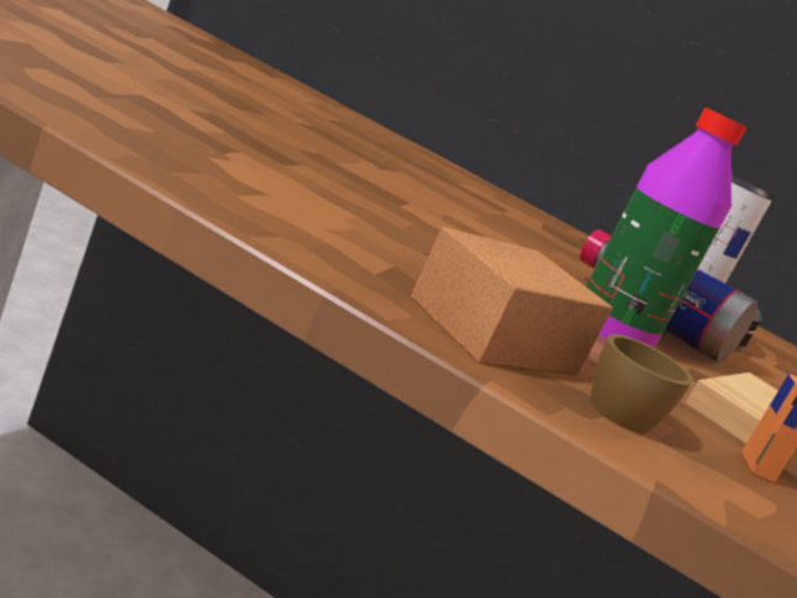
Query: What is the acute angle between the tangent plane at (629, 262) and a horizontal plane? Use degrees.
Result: roughly 90 deg
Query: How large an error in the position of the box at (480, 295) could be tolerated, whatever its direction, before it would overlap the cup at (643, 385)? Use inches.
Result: roughly 0.5 in
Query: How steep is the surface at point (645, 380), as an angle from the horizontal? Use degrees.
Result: roughly 88 deg
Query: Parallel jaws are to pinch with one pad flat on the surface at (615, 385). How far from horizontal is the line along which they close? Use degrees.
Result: roughly 10 deg
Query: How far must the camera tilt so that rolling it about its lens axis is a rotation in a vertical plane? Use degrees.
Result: roughly 18 deg
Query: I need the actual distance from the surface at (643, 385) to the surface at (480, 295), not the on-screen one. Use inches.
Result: roughly 3.7 in
